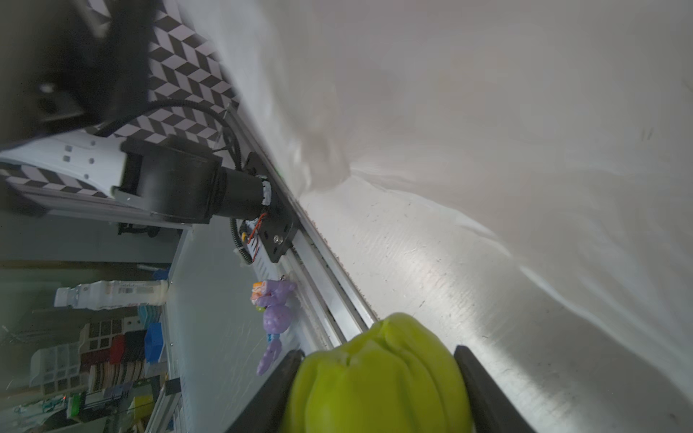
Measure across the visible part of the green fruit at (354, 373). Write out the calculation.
Physical size: about 5.0 cm
Edge pixels: (297, 373), (460, 373)
Size in the image = 460 - 297 = 163 px
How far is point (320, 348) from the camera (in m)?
0.25
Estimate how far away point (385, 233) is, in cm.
21.1
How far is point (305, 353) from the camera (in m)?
0.26
